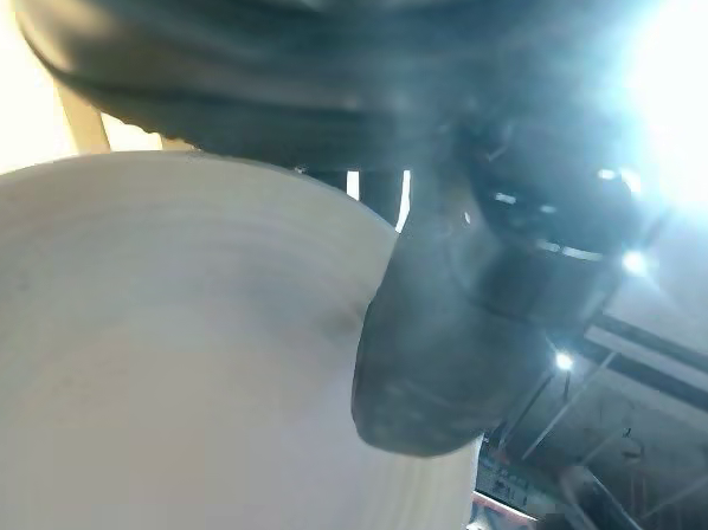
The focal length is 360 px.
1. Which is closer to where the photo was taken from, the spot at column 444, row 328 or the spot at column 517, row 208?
The spot at column 517, row 208.
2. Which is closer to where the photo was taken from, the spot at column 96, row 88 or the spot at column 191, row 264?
The spot at column 96, row 88.
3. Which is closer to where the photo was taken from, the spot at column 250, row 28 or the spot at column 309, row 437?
The spot at column 250, row 28.
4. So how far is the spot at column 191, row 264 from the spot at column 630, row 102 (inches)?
5.1 inches.
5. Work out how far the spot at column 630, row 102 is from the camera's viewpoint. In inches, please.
2.5 inches.
